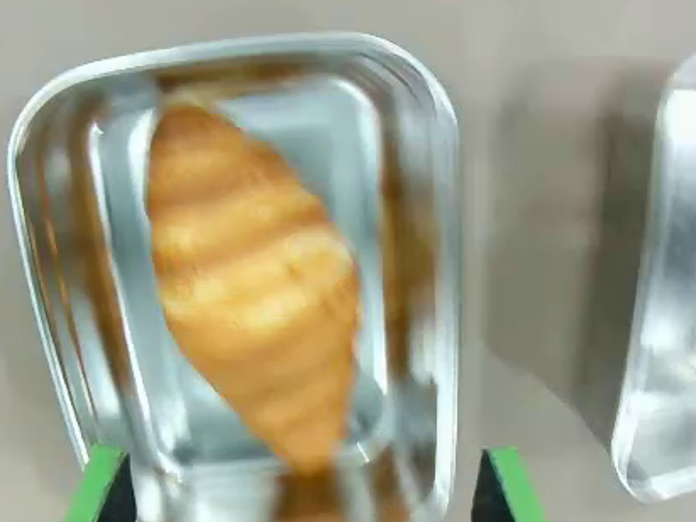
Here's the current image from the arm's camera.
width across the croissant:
2.6 inches.
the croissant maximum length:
4.7 inches.
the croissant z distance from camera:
7.5 inches.
